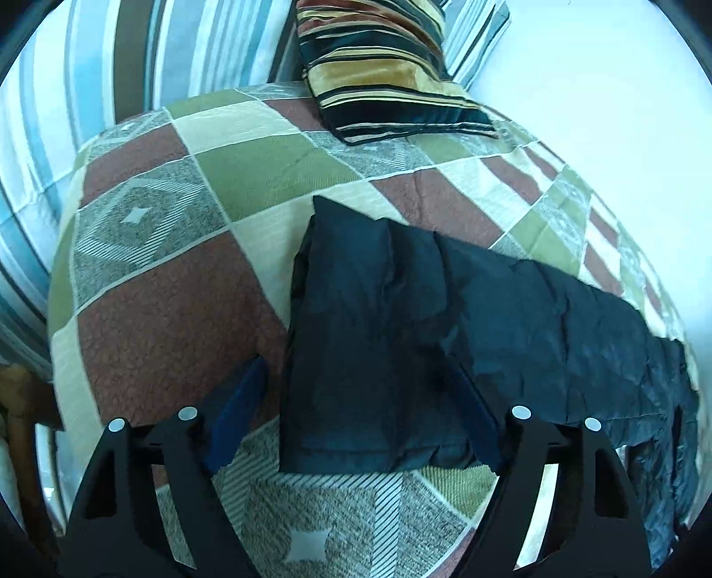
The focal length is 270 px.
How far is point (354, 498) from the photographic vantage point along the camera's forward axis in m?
0.083

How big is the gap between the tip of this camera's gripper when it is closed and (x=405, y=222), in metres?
0.102

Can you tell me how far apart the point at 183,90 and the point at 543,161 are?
69.1cm

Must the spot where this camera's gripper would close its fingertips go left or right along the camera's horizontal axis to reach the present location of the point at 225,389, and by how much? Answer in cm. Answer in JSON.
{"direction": "left", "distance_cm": 4.5}

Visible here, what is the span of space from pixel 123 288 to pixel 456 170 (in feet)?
1.025

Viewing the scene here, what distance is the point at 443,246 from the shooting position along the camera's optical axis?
15.0 centimetres

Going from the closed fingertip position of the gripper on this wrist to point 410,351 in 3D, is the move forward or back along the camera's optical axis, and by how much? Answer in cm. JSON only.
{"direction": "back", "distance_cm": 2.1}

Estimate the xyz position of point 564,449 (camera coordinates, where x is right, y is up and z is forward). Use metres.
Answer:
(0.061, -0.048, 0.052)

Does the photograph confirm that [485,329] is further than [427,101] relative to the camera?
No

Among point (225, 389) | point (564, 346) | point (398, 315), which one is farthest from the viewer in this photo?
point (564, 346)

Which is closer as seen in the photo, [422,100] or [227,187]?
[227,187]

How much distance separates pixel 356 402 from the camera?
0.299ft

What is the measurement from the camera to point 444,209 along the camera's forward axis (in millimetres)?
214

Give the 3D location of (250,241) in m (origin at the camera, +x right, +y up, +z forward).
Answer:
(-0.057, 0.025, 0.138)

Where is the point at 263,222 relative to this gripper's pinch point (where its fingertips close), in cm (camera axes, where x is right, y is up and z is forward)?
(-5.3, 7.2, 1.6)

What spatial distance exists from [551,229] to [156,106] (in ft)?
1.874

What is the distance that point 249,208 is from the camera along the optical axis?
0.151 meters

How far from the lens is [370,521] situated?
7.7 centimetres

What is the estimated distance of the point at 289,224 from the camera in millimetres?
151

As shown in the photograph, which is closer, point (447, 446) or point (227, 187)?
point (447, 446)

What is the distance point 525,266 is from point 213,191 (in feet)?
0.728

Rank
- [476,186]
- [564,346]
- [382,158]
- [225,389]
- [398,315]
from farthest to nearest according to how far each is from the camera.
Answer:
[476,186] → [382,158] → [564,346] → [398,315] → [225,389]

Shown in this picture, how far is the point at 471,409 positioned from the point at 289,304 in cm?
8.9

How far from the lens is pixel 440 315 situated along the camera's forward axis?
12.3 centimetres

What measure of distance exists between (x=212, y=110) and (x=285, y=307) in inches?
10.36

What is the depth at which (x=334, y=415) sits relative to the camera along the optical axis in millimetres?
87

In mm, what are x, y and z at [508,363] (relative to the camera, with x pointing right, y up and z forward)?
(76, -38, 118)
